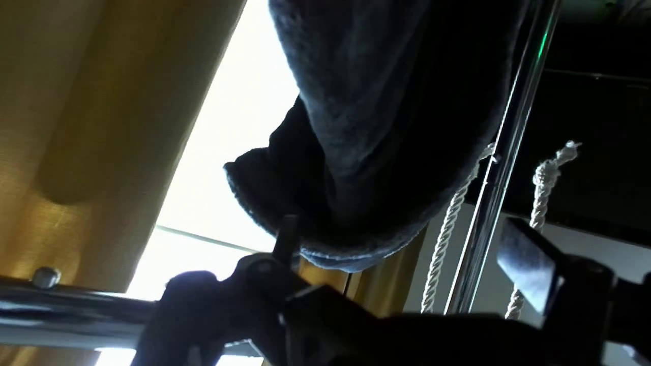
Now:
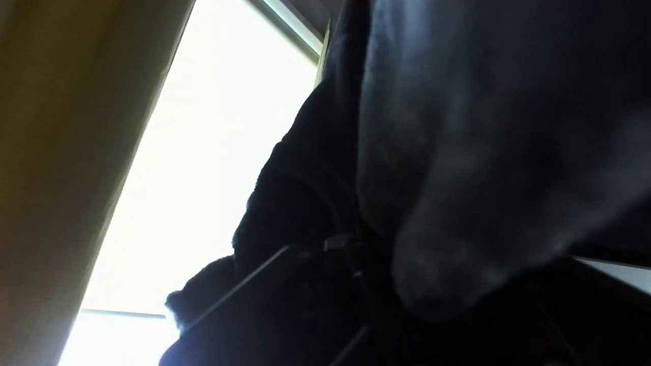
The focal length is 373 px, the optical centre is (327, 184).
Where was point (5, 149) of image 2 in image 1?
[110, 84]
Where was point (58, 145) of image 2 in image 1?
[147, 84]
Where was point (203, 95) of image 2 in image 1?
[264, 50]
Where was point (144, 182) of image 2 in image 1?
[209, 125]
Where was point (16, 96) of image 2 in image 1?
[118, 42]
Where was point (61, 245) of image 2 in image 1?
[147, 166]
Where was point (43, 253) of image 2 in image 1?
[134, 170]
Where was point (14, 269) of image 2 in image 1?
[113, 180]
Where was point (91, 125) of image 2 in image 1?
[173, 69]
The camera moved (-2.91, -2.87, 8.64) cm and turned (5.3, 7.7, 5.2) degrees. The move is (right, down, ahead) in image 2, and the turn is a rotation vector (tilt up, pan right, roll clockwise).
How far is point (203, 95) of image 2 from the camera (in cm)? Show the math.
In image 1: (264, 50)
Lens distortion: small
Without the rotation = (264, 50) rotated by (-5.3, -7.7, -5.2) degrees = (203, 92)
Parallax in y = 92 - 95 = -3 px, too small to triangulate
Depth by eye ≈ 96.8 cm
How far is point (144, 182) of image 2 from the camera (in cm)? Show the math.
In image 1: (209, 125)
Lens distortion: small
Without the rotation = (209, 125) rotated by (-5.3, -7.7, -5.2) degrees = (149, 171)
Parallax in y = 171 - 182 = -11 px
Pixels from centre = 171 - 184 = -13 px
Depth = (focal length * move down - pixels from centre * move ahead) / parallax = (373 * (-2.87) - (-13) * 8.64) / (-11) = (-1070.51 - (-112.32)) / (-11) = -958.19 / (-11) = 87.1 cm
